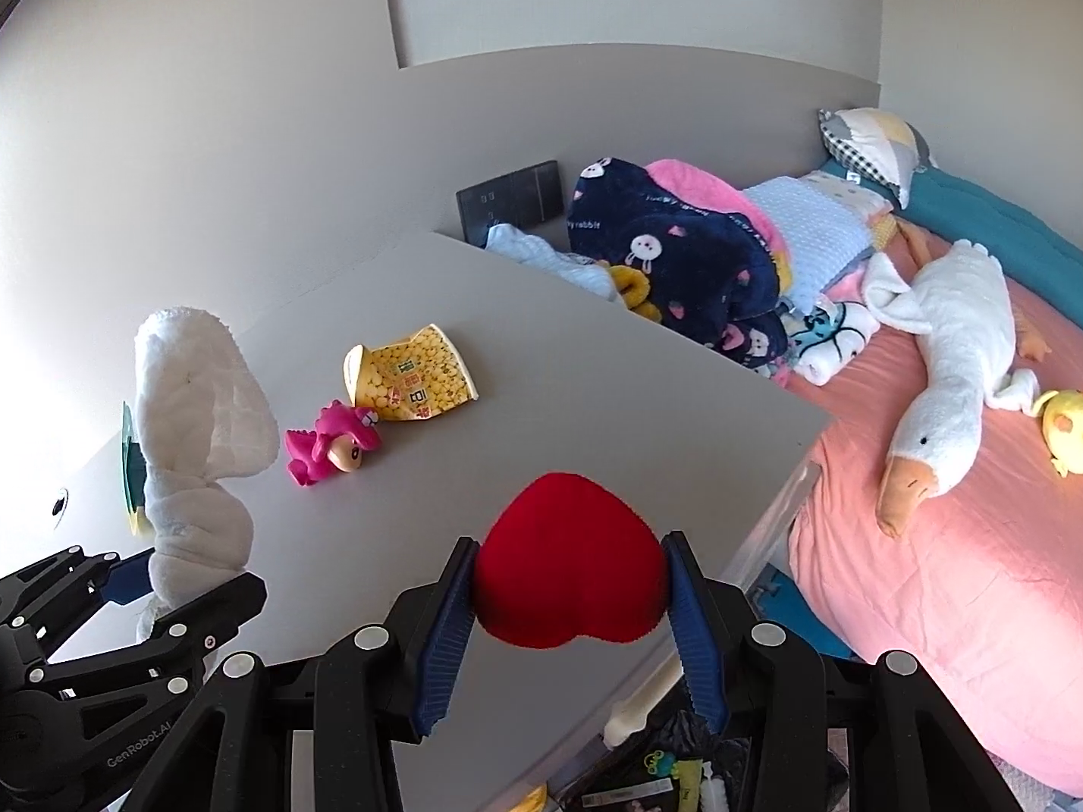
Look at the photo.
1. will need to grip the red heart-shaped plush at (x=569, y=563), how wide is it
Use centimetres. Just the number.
4.4
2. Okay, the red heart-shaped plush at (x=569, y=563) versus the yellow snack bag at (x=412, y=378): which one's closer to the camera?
red heart-shaped plush
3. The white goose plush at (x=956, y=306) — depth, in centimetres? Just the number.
62.1
